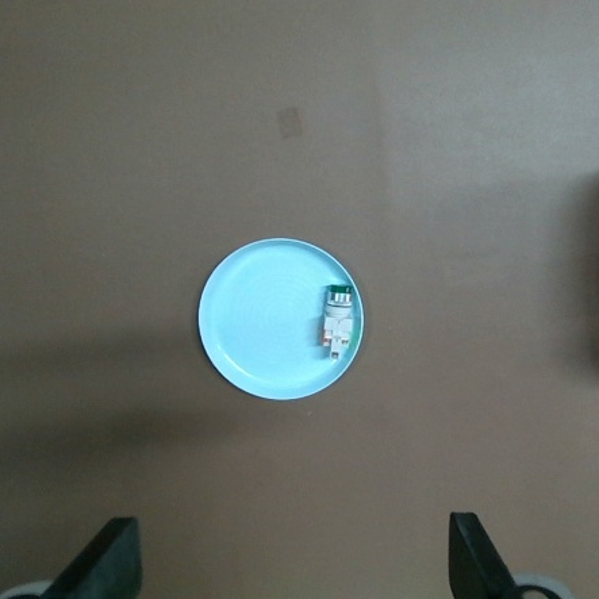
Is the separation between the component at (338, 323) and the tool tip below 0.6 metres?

yes

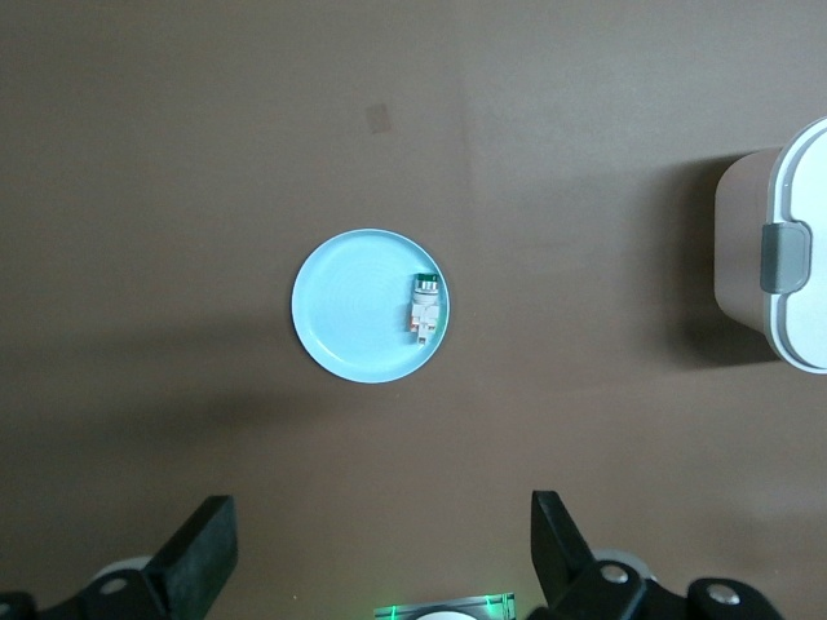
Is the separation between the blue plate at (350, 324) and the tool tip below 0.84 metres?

yes

